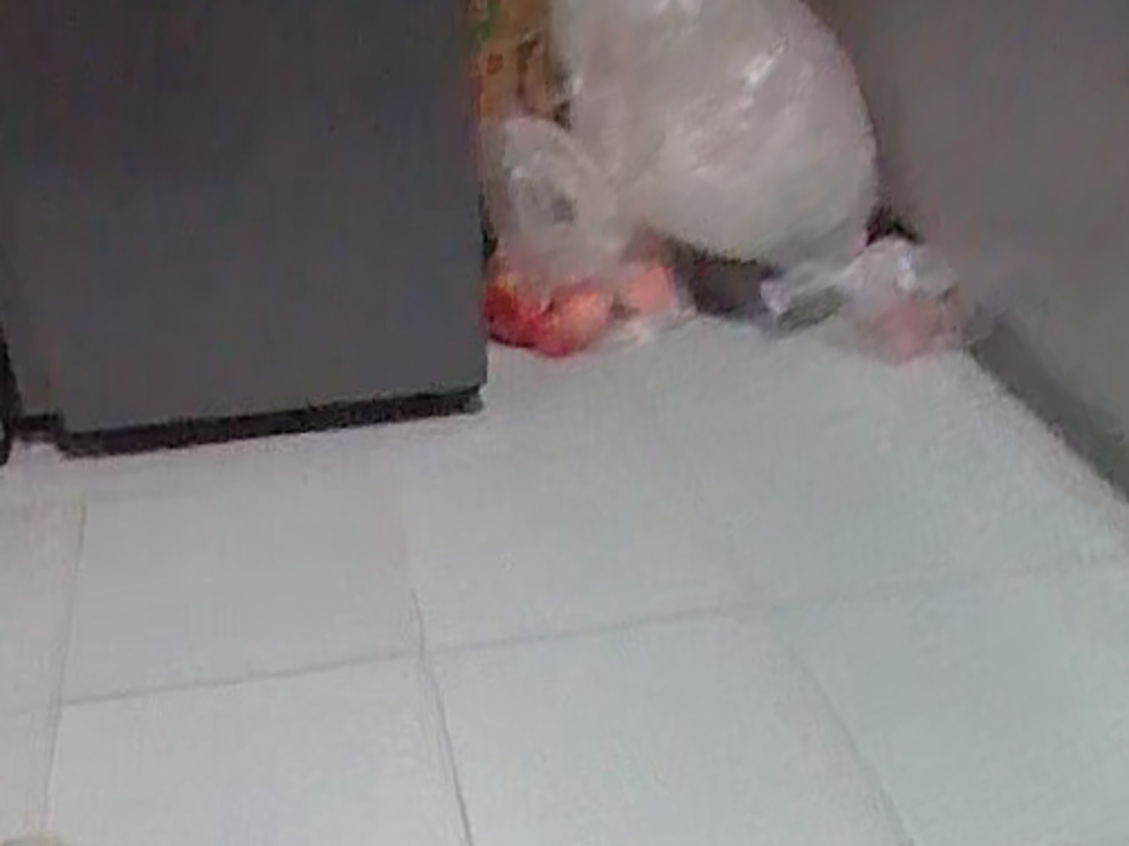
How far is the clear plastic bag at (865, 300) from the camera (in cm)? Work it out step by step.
Endpoints: (763, 298), (961, 298)
Physical size ≈ 23.7 cm
Size in the image = 961 - 763 = 198 px
Focal length ≈ 1310 px
Depth = focal length · physical size / size in the image = 1310 · 23.7 / 198 = 156.8 cm
